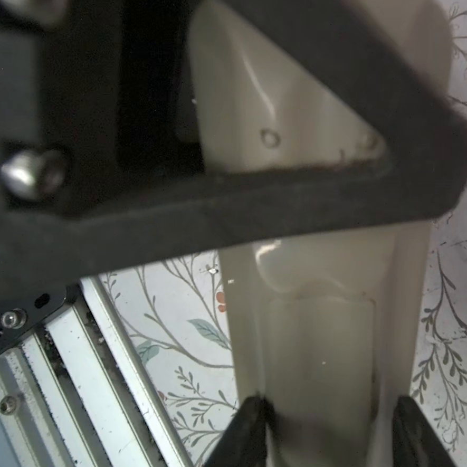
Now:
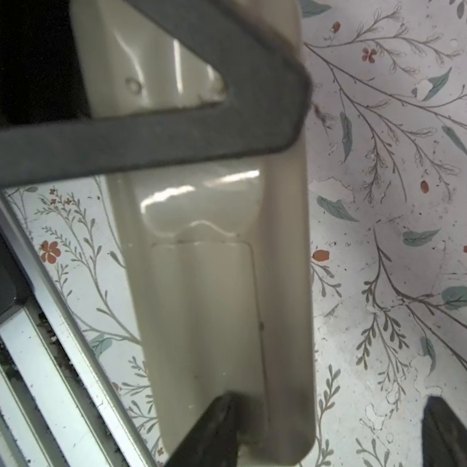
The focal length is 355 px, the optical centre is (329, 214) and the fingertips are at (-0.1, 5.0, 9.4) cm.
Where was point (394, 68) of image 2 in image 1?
out of view
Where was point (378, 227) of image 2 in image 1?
[443, 250]
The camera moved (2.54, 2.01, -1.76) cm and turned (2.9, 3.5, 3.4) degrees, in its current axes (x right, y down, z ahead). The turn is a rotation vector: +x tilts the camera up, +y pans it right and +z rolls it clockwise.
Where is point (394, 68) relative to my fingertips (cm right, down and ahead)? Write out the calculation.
Same point in image 1: out of view, so can't triangulate
Depth ≈ 26.3 cm
Right of the camera ≈ 4.8 cm
Down from the camera ≈ -10.1 cm
Offset = (right, down, depth) − fingertips = (4.8, -10.1, 26.3) − (-0.1, 5.0, 9.4) = (4.9, -15.1, 16.9) cm
If I closed now, would that point be between the fingertips? no
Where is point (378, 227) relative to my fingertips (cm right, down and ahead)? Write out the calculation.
Same point in image 1: (443, 250)
Lens distortion: small
Without the rotation = (443, 250) rotated by (-2.9, -3.5, -3.4) degrees = (423, 261)
Parallax in x = 423 − 378 = 45 px
Pixels from centre = 423 − 329 = 94 px
Depth = (focal length × move right − pixels from centre × move ahead) / parallax = (355 × 2.54 − 94 × (-1.76)) / 45 = (901.7 − (-165.44)) / 45 = 1067.14 / 45 = 23.7 cm
Right of the camera = (x − centre x) × depth / focal length = (378 − 329) × 23.7 / 355 = 3.3 cm
Down from the camera = (y − centre y) × depth / focal length = (227 − 214) × 23.7 / 355 = 0.9 cm
Offset = (right, down, depth) − fingertips = (3.3, 0.9, 23.7) − (-0.1, 5.0, 9.4) = (3.4, -4.1, 14.3) cm
If I closed now, would that point be between the fingertips? no
